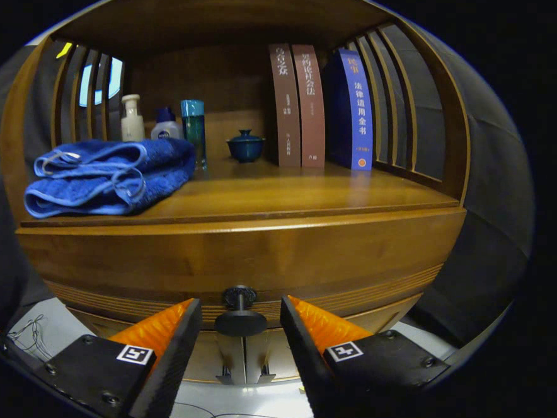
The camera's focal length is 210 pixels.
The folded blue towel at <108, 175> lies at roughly 0.12 meters from the camera.
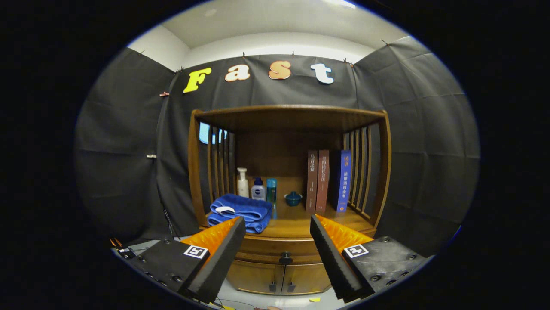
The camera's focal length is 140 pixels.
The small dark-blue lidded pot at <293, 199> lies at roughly 0.55 meters from the camera.
